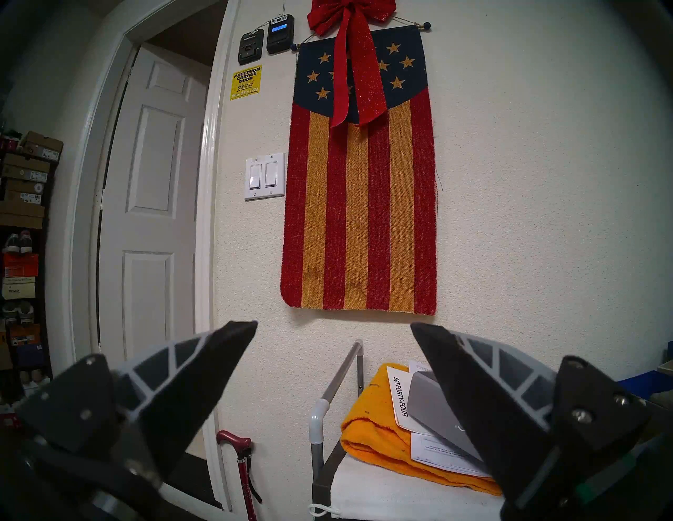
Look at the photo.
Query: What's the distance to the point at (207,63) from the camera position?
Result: 1424 millimeters.
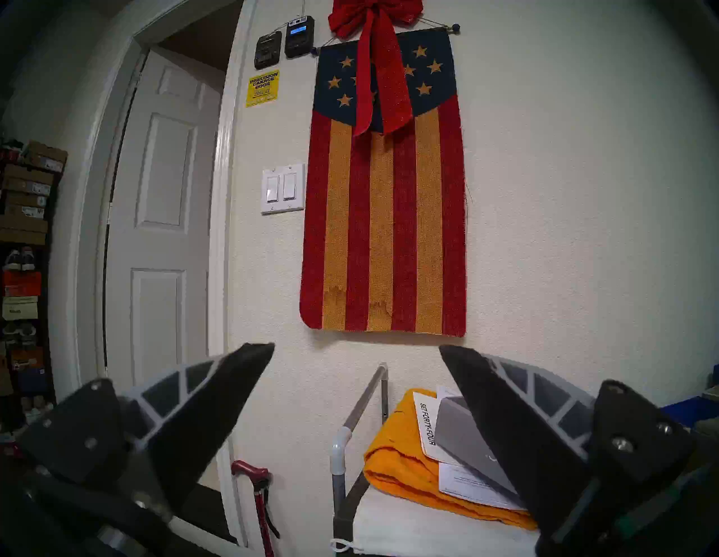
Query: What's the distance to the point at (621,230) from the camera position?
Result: 445 millimeters.
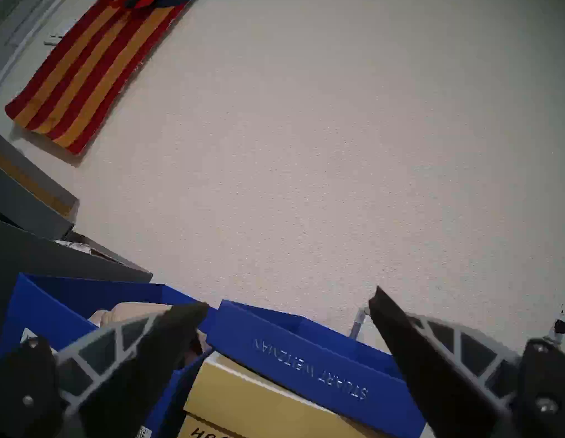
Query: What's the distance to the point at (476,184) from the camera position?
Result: 531 millimeters.
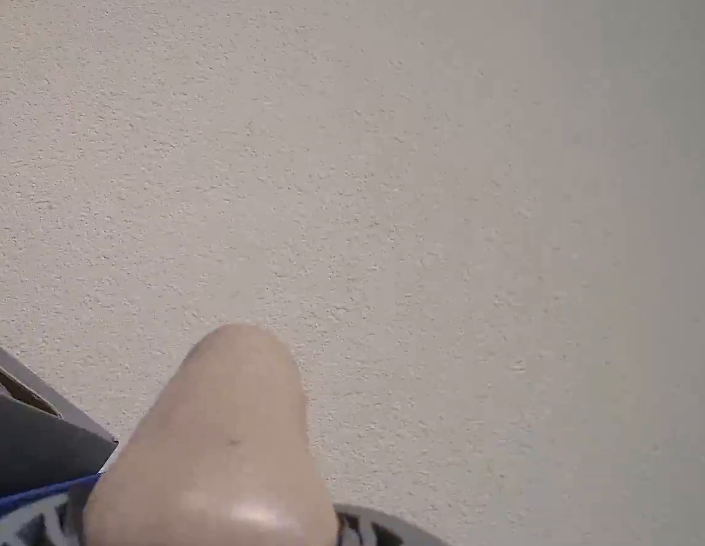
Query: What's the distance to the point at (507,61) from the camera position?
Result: 476 millimeters.
